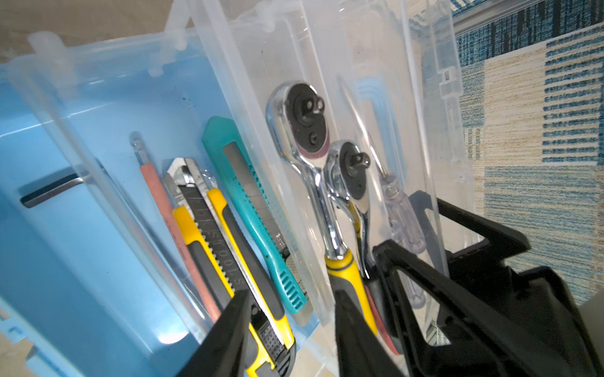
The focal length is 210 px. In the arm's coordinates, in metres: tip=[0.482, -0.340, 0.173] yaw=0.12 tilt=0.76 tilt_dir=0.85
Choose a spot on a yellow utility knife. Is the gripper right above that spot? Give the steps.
Yellow utility knife: at (225, 248)
Going straight down, the gripper lands at: (240, 267)
Offset right in the image ≈ -0.009 m
Offset up in the image ≈ 0.013 m
Image right, in the arm's axes = (cos(yaw), sin(yaw)) = (cos(0.12), sin(0.12)) = (0.993, 0.120)
Image up, in the arm's axes = (-sin(yaw), cos(yaw)) = (-0.120, 0.993)
Move = offset right × image right + offset up × image up = -0.009 × (0.993, 0.120) + 0.013 × (-0.120, 0.993) = (-0.010, 0.012) m
Goal = tip + move = (0.482, -0.340) + (-0.010, 0.012) = (0.472, -0.328) m
Length of the move = √((-0.010)² + 0.012²) = 0.016 m
Lined up (within 0.02 m)? 0.016 < 0.02, so yes
